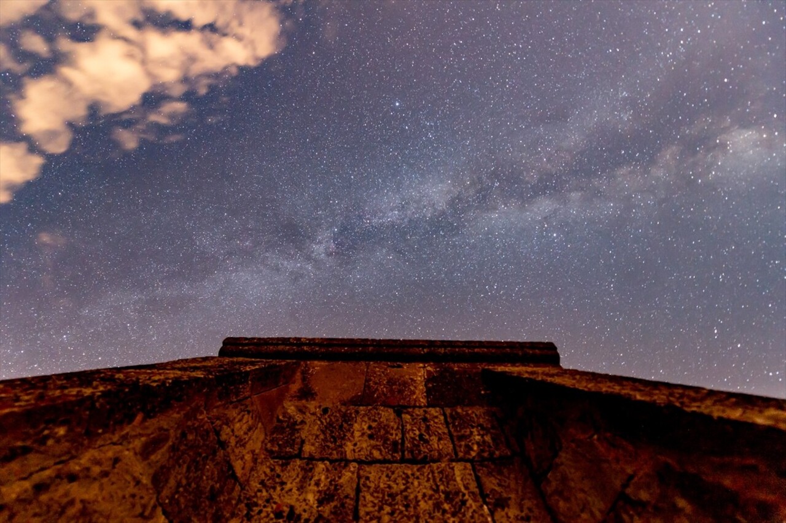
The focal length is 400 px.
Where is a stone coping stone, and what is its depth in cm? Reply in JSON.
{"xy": [390, 349], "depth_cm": 236.0}
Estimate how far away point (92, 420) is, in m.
1.16
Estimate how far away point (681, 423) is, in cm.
125.1
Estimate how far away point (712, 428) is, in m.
1.21
